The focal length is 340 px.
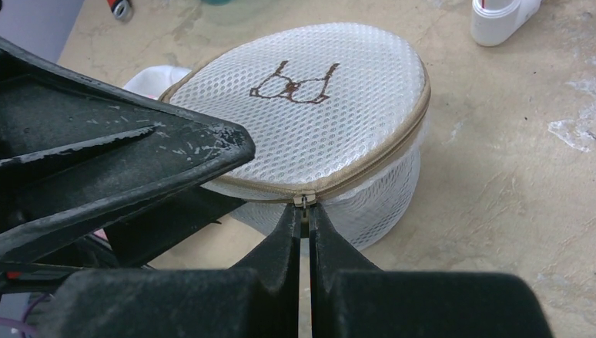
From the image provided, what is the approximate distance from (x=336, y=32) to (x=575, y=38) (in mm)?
206

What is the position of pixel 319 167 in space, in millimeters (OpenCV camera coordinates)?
(10, 0, 152)

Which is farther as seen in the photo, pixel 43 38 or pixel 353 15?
pixel 43 38

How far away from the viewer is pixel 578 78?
253 mm

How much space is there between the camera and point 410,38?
1.060 ft

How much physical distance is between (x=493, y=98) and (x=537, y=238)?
118 mm

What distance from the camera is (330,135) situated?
16.1 centimetres

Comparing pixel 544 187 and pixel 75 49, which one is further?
pixel 75 49

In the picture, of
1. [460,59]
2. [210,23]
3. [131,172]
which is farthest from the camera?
[210,23]

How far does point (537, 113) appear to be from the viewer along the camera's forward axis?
0.854 feet

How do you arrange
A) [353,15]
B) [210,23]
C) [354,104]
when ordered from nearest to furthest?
[354,104] → [353,15] → [210,23]

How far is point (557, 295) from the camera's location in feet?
0.743

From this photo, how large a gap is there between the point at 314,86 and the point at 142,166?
0.340 ft

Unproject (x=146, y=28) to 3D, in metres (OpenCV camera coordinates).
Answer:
(-0.228, -0.211, 0.513)

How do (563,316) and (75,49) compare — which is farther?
(75,49)

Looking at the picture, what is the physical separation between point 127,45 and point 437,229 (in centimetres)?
51.4

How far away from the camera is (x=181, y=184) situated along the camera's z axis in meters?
0.111

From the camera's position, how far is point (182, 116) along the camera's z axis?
0.394ft

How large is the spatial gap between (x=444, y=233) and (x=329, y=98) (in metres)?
0.166

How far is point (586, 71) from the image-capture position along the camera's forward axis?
9.94 inches

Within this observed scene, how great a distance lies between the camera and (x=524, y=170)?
0.255m

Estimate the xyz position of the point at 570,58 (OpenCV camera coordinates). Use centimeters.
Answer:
(21.9, -8.9, 25.9)

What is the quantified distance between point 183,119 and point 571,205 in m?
0.271
